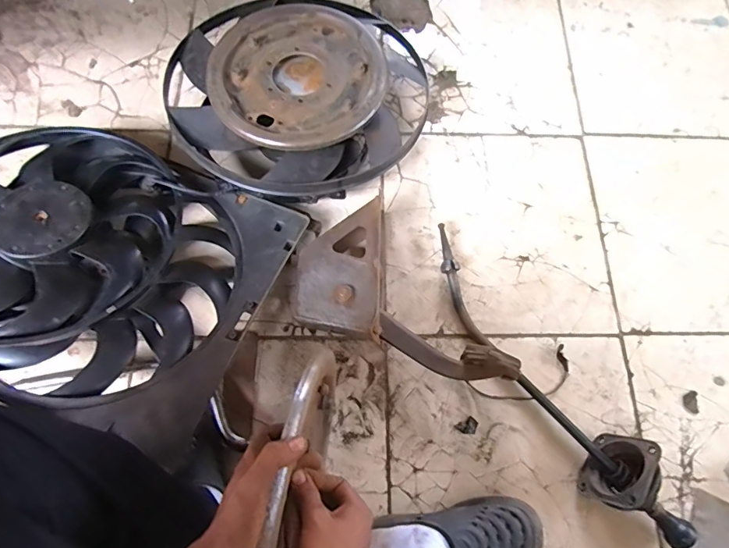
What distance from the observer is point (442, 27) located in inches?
36.41

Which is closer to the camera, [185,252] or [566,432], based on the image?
[566,432]

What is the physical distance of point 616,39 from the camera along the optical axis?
906mm

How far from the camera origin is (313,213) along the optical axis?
797 mm

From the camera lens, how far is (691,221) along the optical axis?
80.0 centimetres

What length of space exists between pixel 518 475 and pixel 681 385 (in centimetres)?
31.2

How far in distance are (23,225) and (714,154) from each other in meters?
1.18

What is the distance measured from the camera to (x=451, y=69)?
35.43 inches

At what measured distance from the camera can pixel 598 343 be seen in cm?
73.9

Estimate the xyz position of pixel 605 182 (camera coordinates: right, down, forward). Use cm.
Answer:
(45.0, -17.1, 81.9)

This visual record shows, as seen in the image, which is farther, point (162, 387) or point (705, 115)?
point (705, 115)

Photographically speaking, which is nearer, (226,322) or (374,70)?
(226,322)

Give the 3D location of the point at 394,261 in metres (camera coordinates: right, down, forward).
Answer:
(0.054, -0.023, 0.782)

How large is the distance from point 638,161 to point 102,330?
954 mm

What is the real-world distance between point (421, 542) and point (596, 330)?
0.45m

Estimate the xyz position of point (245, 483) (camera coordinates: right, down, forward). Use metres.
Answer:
(-0.097, 0.170, 0.369)

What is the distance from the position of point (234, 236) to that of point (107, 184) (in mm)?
216

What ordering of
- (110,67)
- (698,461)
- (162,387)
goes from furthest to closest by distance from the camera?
(110,67)
(698,461)
(162,387)

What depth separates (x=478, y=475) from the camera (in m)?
0.68

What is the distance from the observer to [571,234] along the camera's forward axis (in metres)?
0.80

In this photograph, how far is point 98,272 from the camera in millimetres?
672

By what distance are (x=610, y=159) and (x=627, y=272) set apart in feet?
0.73

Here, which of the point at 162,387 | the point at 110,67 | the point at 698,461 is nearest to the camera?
the point at 162,387
